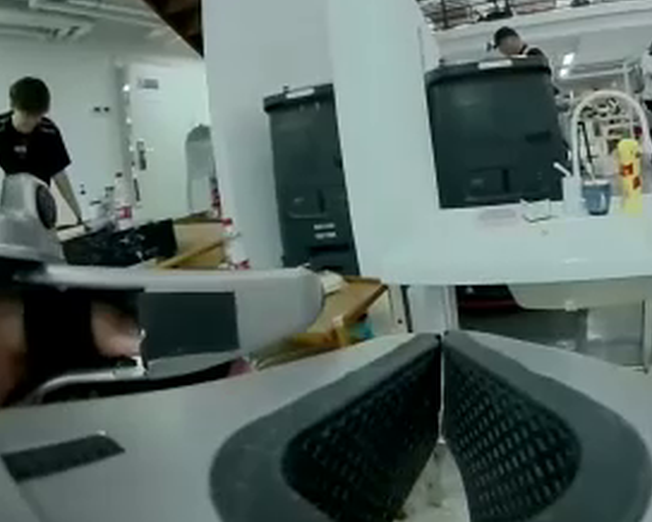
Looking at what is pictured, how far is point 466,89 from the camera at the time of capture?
1.181 metres

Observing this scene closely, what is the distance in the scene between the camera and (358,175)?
106.2cm

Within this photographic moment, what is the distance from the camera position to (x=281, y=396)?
3.60 inches

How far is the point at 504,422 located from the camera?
83 mm

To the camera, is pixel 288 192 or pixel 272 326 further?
pixel 288 192

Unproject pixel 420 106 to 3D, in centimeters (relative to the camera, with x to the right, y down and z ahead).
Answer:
(28.5, -48.6, 105.0)

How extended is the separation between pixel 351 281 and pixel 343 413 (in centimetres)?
99.6

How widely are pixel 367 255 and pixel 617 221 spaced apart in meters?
0.728

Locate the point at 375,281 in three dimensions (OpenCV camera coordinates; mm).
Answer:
(134, 59, 1033)

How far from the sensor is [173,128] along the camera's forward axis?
4.127 meters

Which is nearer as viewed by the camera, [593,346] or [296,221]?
[593,346]

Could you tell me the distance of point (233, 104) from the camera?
1.613 meters

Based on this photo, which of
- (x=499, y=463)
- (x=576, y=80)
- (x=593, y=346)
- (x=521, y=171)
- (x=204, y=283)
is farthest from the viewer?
(x=576, y=80)

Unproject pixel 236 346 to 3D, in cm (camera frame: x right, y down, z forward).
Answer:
(-3.1, 2.9, 13.2)

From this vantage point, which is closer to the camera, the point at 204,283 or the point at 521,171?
the point at 204,283

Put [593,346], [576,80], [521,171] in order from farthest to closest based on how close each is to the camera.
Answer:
1. [576,80]
2. [521,171]
3. [593,346]

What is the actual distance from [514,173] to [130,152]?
4.040 m

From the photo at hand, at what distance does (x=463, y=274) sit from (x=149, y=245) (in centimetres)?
136.2

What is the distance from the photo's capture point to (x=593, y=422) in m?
0.061

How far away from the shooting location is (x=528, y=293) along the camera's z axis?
2.344 ft

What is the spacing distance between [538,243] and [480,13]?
20.996 feet

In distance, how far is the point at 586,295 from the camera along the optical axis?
0.635 meters
